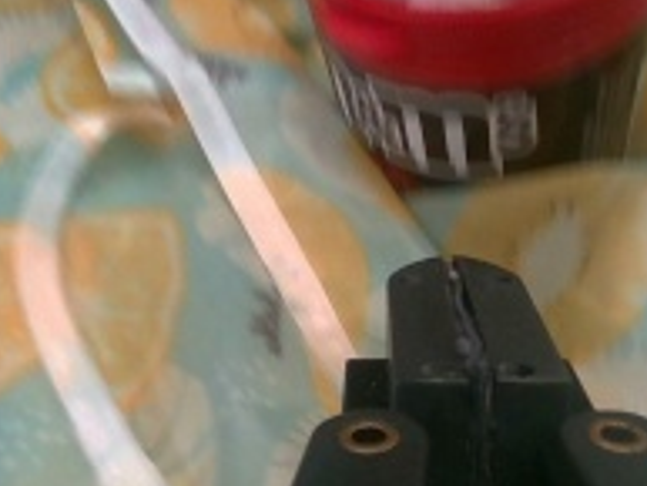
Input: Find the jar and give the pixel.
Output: (481, 11)
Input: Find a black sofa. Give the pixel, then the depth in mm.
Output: No black sofa in view, so I can't say.
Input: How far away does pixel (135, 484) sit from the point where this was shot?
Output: I'd say 108 mm.
